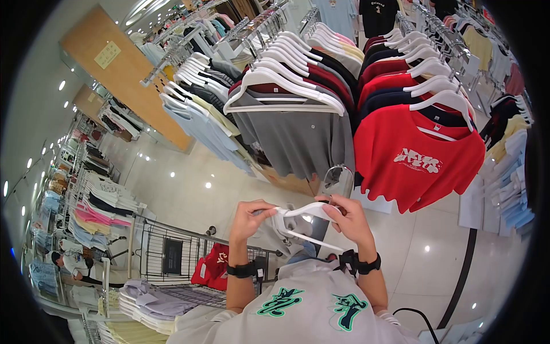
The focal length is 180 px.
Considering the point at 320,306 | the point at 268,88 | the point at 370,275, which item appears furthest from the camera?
the point at 268,88

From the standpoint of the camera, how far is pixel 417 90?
261mm

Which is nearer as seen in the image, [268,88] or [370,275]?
[370,275]

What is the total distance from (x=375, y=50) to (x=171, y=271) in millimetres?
1583

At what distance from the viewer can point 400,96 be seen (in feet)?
0.99

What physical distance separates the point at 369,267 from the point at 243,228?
1.029 ft

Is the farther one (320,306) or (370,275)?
(370,275)

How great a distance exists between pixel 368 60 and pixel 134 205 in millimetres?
2536

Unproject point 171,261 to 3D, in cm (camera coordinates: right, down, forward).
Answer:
(-70.1, 61.7, 93.4)

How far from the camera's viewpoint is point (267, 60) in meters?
0.38

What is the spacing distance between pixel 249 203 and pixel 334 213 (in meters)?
0.19

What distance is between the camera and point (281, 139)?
2.259 ft

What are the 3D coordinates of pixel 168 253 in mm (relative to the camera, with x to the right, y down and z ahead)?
(-716, 557, 943)

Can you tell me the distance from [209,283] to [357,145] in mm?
1225

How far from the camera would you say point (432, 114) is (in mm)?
292

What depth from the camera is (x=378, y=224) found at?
4.011ft

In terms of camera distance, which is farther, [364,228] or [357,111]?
[357,111]

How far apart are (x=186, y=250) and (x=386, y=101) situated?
1382mm

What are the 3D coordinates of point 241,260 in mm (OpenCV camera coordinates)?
(-81, 220, 394)

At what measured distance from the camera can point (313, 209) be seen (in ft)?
1.21

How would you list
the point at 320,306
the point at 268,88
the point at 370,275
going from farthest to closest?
1. the point at 268,88
2. the point at 370,275
3. the point at 320,306

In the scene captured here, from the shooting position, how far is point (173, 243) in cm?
99.5

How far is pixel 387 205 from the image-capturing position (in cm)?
117.9
